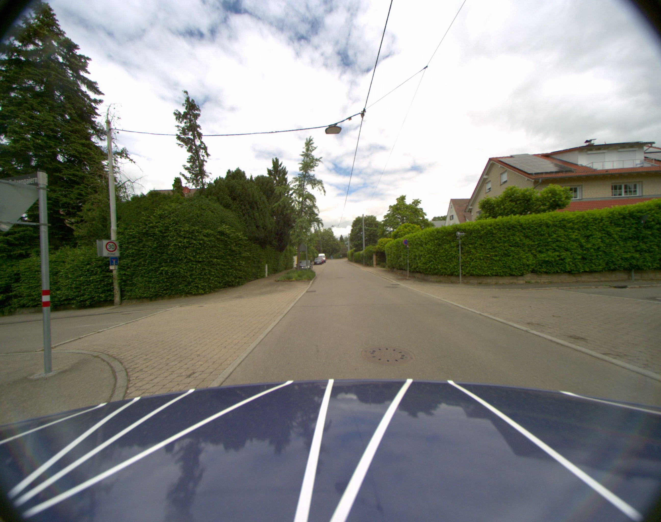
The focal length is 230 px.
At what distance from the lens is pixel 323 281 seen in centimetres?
1751

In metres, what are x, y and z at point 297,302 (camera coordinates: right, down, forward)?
(-1.42, 1.60, 9.65)

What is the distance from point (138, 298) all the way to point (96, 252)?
340cm

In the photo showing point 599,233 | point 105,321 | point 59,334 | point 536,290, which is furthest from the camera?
point 599,233

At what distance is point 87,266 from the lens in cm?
1178

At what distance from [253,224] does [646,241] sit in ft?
67.8

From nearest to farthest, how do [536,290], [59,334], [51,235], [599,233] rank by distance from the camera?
[59,334] < [536,290] < [599,233] < [51,235]

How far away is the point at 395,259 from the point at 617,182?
62.6 ft

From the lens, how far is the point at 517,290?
33.6 feet

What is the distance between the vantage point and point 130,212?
1214 centimetres

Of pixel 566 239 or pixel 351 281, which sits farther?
pixel 351 281

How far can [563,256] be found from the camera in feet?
35.9

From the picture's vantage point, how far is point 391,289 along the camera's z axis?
12.0 m

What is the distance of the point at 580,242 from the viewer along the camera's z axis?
430 inches

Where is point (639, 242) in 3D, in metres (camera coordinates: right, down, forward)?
(13.99, -0.95, 10.56)

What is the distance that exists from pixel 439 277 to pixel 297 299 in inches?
343

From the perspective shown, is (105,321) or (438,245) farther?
(438,245)

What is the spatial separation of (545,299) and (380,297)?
5.85m

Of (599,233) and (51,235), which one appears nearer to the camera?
(599,233)

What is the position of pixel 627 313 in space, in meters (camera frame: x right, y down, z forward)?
(7.71, 1.30, 6.06)

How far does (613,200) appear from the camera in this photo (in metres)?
18.8

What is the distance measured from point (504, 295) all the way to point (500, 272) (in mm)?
2919

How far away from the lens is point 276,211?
22.2 metres
